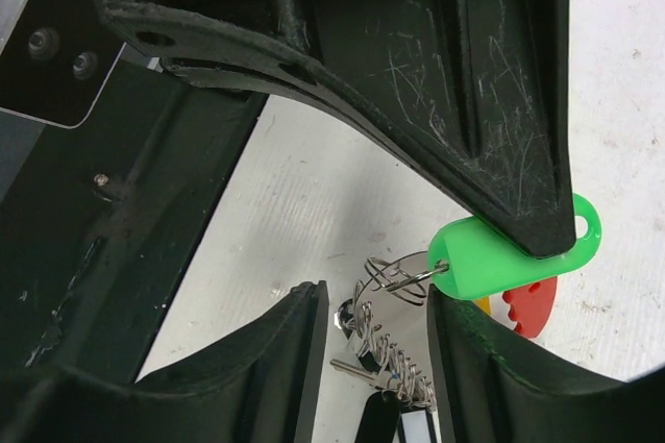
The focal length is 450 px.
Is the target, the green tag, left or right of where the fingers are? -> Pretty sure it's right.
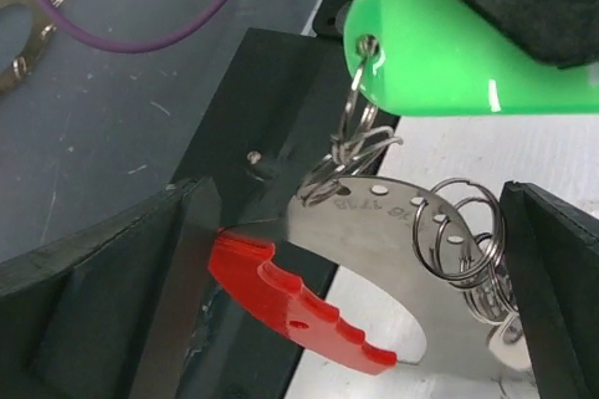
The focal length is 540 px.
Is the target, the green plastic key tag located at (449, 68), left or right of where the fingers are? -> Pretty sure it's right.
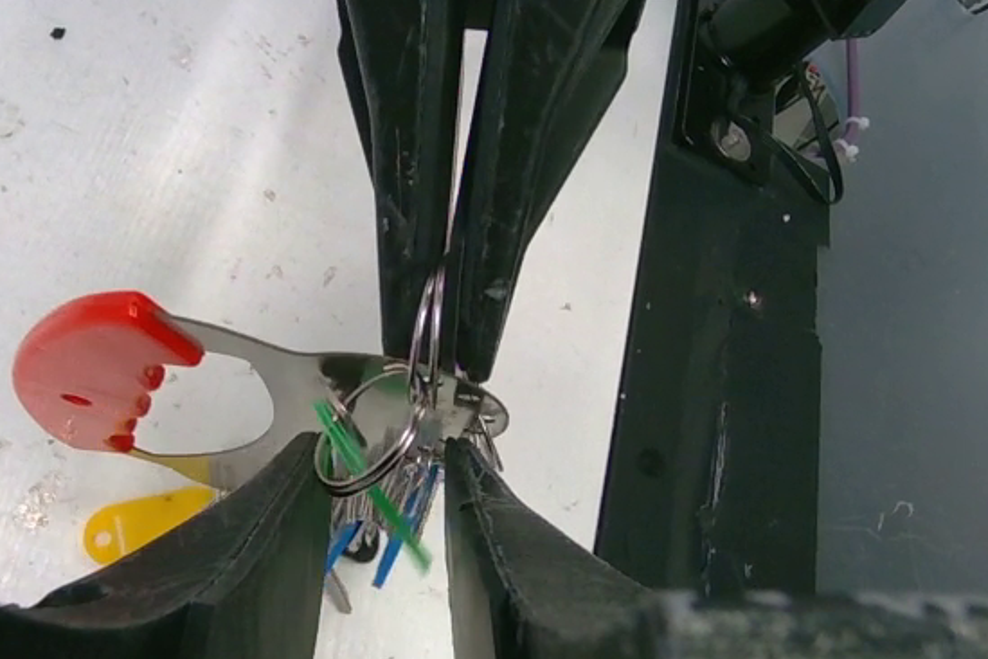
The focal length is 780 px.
Is the target, the yellow tag, left or right of where the fingers are? -> Pretty sure it's left.
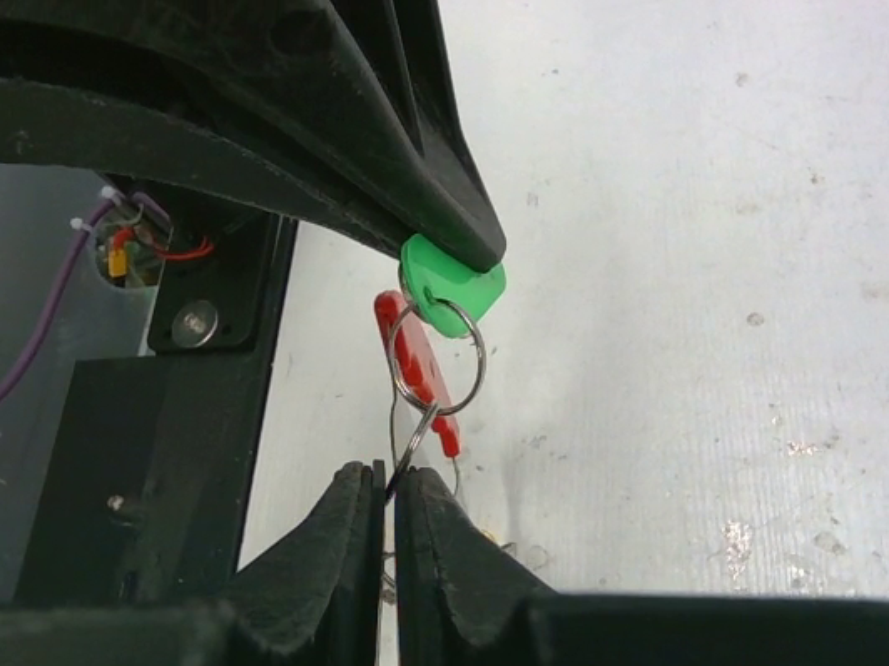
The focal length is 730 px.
Is the target, the green tag, left or right of where the fingers are? -> Pretty sure it's right.
